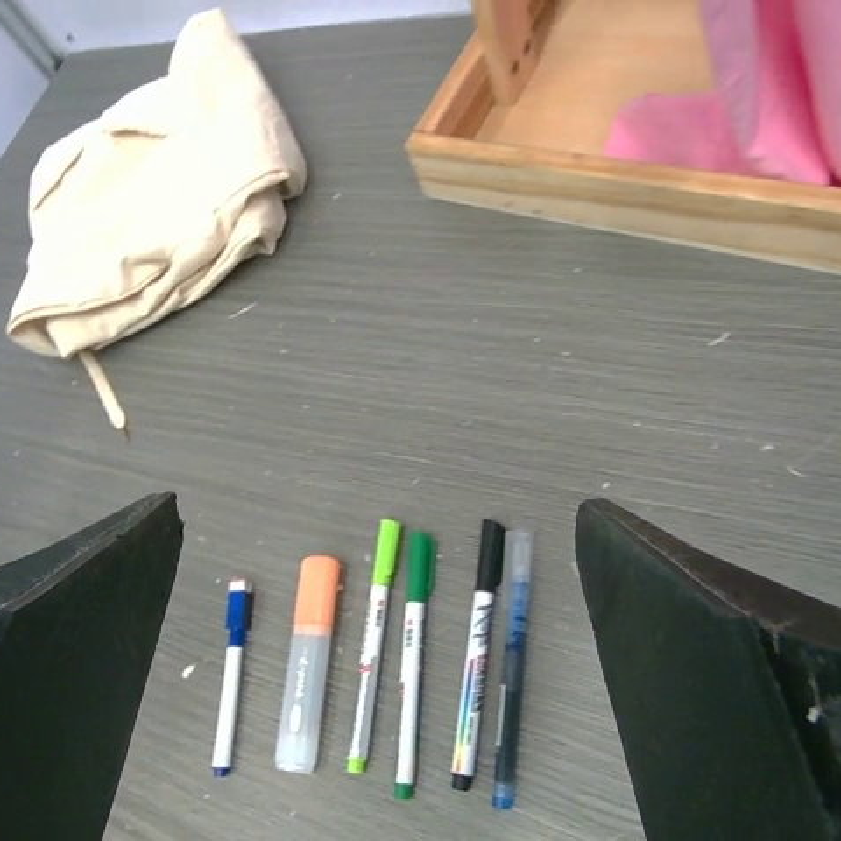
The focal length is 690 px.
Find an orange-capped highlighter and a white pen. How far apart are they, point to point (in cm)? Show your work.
Orange-capped highlighter: at (318, 587), depth ≈ 40.3 cm
White pen: at (240, 594), depth ≈ 42.6 cm
Difference in the image plane ≈ 5.1 cm
Depth difference = 42.6 − 40.3 = 2.3 cm
Distance = √(difference in the image plane² + depth difference²) = √(5.1² + 2.3²) = 5.6 cm
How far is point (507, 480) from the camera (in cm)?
41.1
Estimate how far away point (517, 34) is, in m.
0.506
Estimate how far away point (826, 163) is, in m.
0.385
